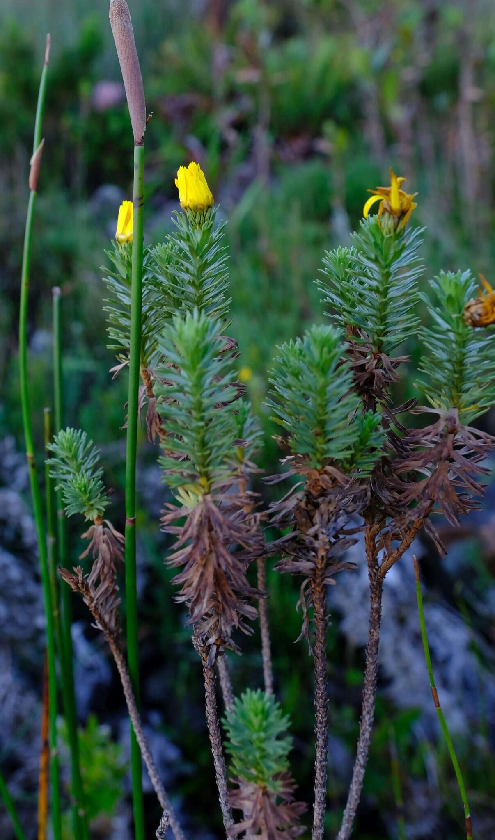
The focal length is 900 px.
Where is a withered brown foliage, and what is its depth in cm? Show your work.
Pixel: (215, 566)
Edge pixels: (208, 494), (214, 660)
Size in pixels = √((214 - 208)² + (660 - 494)²) = 166 px
Physical size ≈ 5.3 cm
Depth = focal length × physical size / size in pixels = 900 × 5.3 / 166 = 28.7 cm
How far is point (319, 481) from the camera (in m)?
0.296
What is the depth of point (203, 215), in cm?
30.4
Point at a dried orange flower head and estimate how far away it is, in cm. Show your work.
Pixel: (392, 204)
Edge pixels: (389, 233), (393, 170)
Size in pixels = √((393 - 389)² + (233 - 170)²) = 63 px
Physical size ≈ 2.1 cm
Depth = focal length × physical size / size in pixels = 900 × 2.1 / 63 = 30.0 cm
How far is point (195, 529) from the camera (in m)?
0.278
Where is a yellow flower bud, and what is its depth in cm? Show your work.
Pixel: (193, 189)
Edge pixels: (187, 166), (201, 213)
Size in pixels = √((201 - 187)² + (213 - 166)²) = 49 px
Physical size ≈ 1.6 cm
Depth = focal length × physical size / size in pixels = 900 × 1.6 / 49 = 29.4 cm
